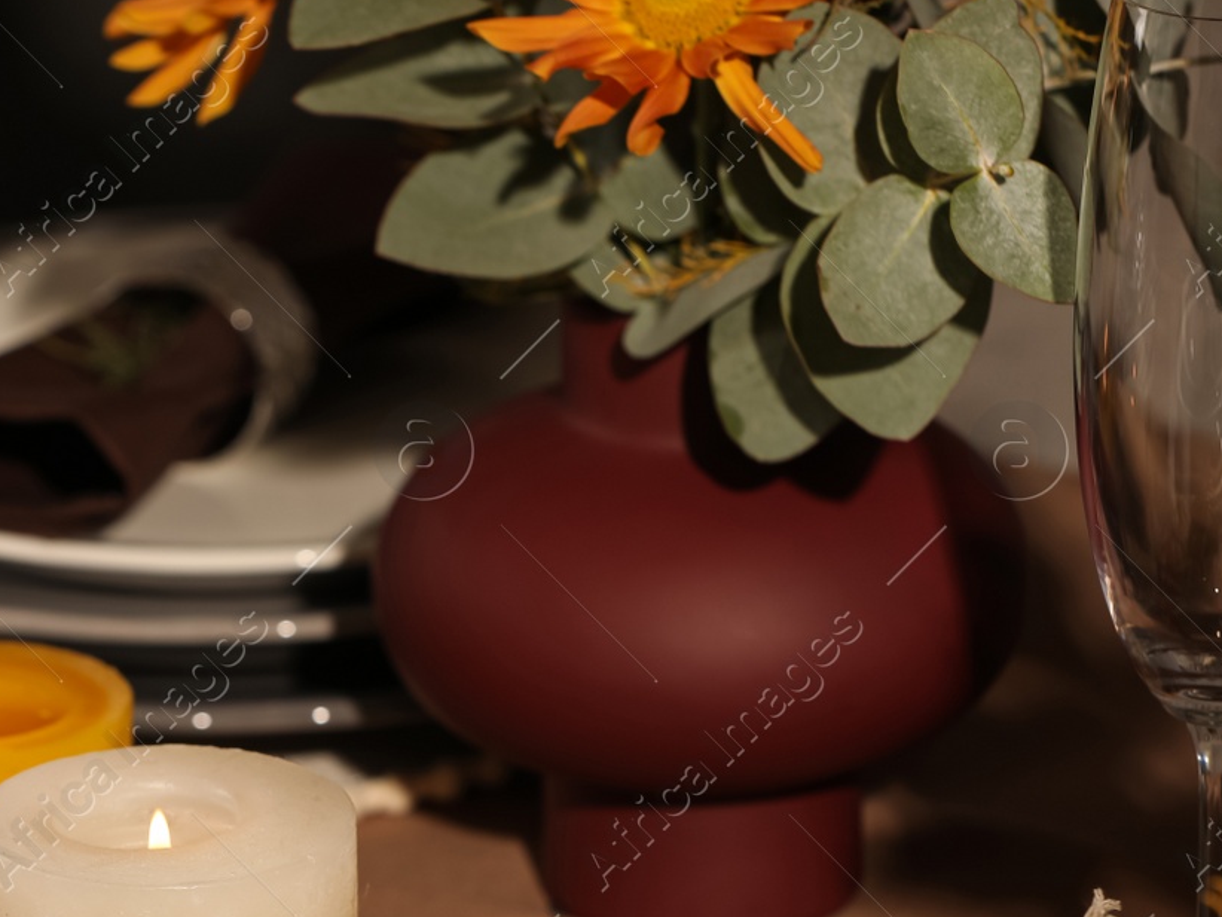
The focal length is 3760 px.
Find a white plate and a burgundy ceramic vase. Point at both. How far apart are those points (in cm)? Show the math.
White plate: pixel (192, 503), depth ~ 91.8 cm
Burgundy ceramic vase: pixel (693, 633), depth ~ 74.7 cm
Difference in the image plane ~ 10.4 cm
Depth difference = 91.8 - 74.7 = 17.1 cm
Total distance = sqrt(difference in the image plane**2 + depth difference**2) = sqrt(10.4**2 + 17.1**2) = 20.0 cm
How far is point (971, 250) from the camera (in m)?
0.701
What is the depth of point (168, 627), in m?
0.830
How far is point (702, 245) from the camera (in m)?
0.743
